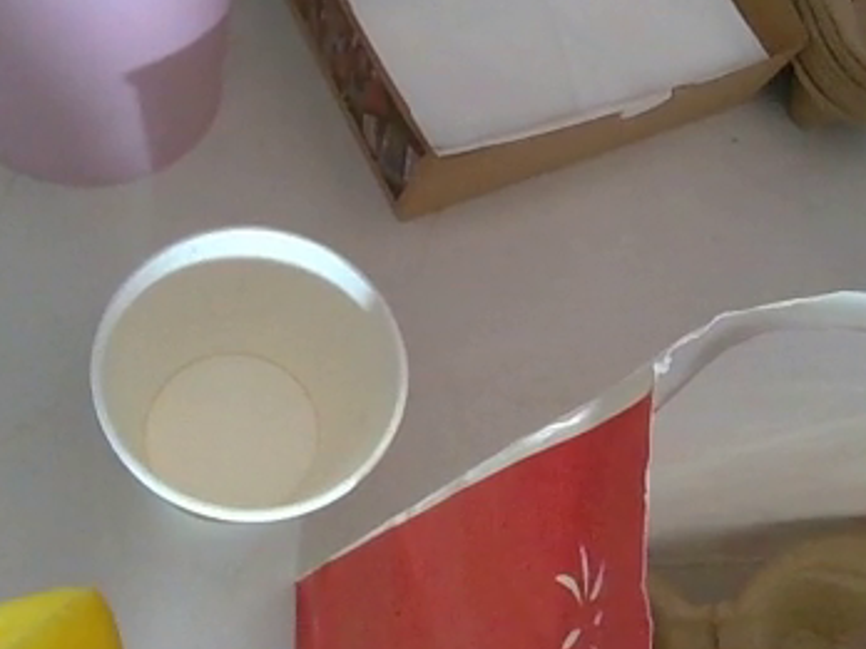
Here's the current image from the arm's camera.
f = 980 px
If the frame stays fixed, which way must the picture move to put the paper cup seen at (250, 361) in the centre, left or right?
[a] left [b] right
[b]
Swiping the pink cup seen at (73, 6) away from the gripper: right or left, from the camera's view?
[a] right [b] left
[b]
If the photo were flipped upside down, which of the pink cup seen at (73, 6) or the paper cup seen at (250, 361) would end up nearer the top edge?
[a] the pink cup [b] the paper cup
[b]
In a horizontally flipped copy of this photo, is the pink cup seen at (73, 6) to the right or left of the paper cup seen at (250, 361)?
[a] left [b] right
[b]
